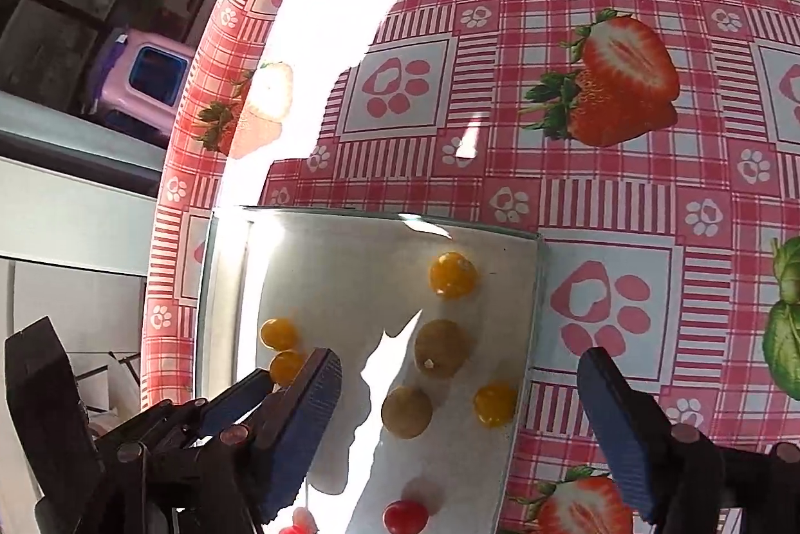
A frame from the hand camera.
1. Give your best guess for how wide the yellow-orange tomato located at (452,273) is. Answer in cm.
About 2.2 cm.
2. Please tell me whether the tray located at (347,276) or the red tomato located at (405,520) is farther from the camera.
The tray.
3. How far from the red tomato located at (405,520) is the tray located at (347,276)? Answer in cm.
About 13.9 cm.
